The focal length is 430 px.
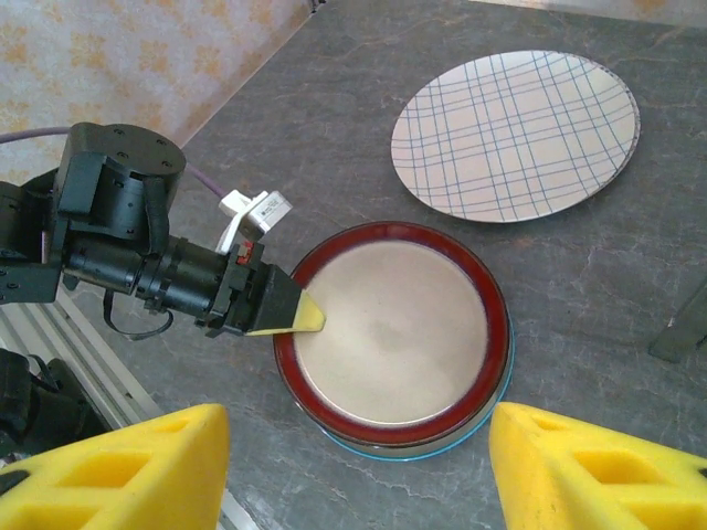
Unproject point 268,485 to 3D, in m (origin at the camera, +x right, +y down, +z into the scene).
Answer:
(-0.081, 0.203, 0.389)

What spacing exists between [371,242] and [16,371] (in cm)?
36.3

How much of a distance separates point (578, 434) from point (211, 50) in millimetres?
825

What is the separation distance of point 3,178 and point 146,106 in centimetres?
22.6

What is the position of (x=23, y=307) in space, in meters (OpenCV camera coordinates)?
(-0.484, 0.067, 0.619)

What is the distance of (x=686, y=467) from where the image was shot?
0.064 meters

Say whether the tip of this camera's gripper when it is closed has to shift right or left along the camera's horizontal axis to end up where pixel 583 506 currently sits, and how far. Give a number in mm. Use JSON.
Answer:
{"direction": "right", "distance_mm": 30}

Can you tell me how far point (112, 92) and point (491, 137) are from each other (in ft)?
1.847

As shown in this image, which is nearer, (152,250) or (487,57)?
(152,250)

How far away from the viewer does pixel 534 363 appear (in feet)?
1.214

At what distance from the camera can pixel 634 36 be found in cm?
51.4

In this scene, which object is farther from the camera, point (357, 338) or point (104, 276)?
point (357, 338)

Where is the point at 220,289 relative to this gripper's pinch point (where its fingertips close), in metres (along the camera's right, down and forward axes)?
(-0.102, -0.014, 0.226)

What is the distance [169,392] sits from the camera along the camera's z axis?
0.471 meters

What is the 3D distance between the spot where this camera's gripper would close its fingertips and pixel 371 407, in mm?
283

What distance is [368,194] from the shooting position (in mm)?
521

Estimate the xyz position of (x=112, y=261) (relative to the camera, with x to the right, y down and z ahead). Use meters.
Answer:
(-0.175, 0.000, 0.305)

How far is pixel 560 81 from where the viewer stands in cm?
49.3

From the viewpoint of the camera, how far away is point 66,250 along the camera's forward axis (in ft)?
0.974

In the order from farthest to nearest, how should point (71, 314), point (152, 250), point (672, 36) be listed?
point (71, 314) > point (672, 36) > point (152, 250)

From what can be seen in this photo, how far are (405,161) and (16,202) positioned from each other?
1.195 ft

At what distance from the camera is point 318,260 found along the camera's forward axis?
423mm

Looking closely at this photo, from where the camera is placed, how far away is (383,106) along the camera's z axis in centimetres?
59.0

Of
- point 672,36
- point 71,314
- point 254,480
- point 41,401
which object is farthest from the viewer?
point 71,314

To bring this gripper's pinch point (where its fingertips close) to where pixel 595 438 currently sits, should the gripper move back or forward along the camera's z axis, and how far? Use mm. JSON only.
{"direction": "back", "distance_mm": 21}

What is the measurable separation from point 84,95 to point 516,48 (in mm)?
614

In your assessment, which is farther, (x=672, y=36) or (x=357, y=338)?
(x=672, y=36)
